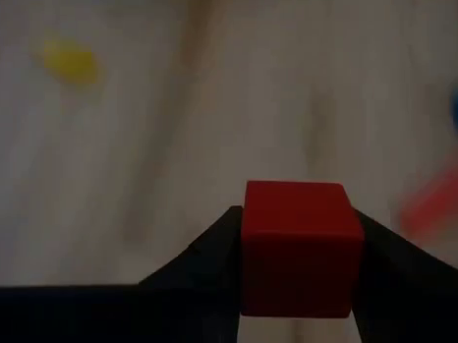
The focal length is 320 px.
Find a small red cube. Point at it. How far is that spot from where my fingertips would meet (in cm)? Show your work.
Where the fingertips would meet: pixel (296, 224), depth ≈ 11.0 cm
Small red cube: pixel (301, 247), depth ≈ 8.1 cm
Ahead = object depth - fingertip depth = 8.1 - 11.0 = -2.9 cm
Right of the fingertips ≈ -0.1 cm
Down from the fingertips ≈ 0.1 cm
Total distance = √(ahead² + right² + down²) = √((-2.9)² + (-0.1)² + 0.1²) = 2.9 cm
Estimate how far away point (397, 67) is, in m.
0.29
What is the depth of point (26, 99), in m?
0.29
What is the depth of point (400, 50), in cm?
29.3
